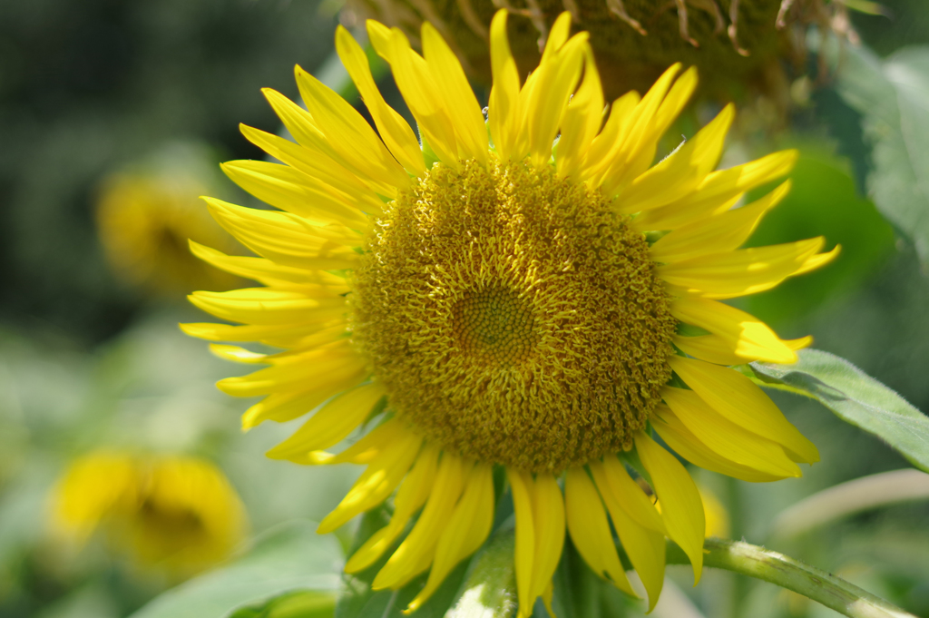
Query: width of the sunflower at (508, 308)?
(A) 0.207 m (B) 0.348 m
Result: (A) 0.207 m
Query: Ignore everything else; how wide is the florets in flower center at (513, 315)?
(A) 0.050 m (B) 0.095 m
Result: (B) 0.095 m
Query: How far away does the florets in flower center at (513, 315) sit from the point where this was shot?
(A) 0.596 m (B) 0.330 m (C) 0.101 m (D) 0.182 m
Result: (B) 0.330 m
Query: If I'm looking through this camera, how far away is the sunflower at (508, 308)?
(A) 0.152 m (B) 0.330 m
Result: (B) 0.330 m
